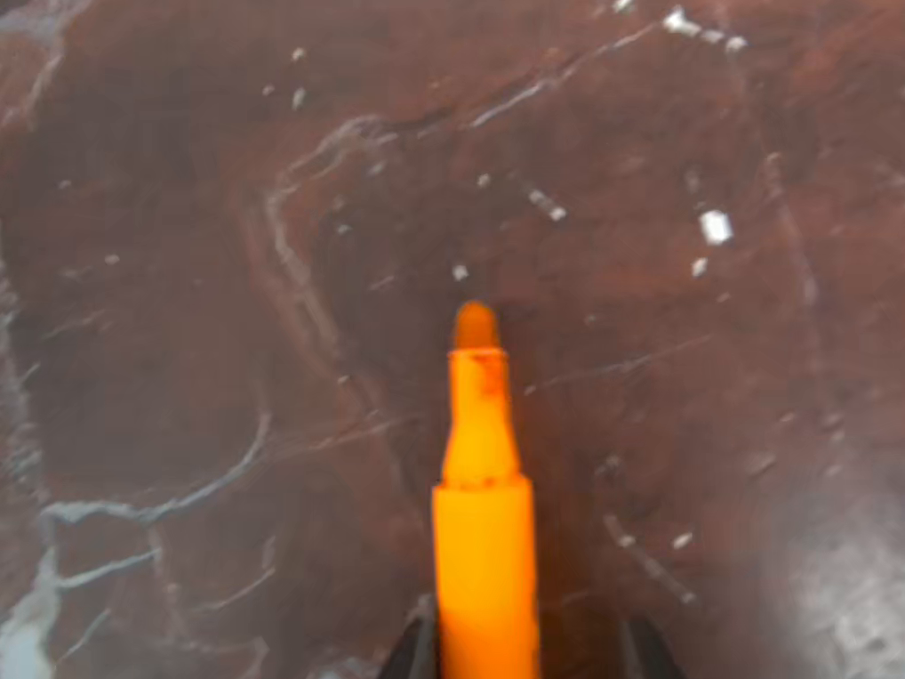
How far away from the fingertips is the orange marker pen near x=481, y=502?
1 in

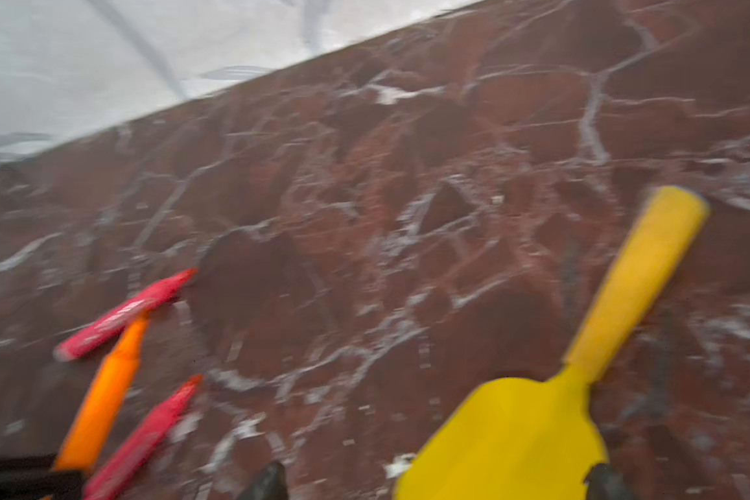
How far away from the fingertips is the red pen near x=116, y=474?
11 in

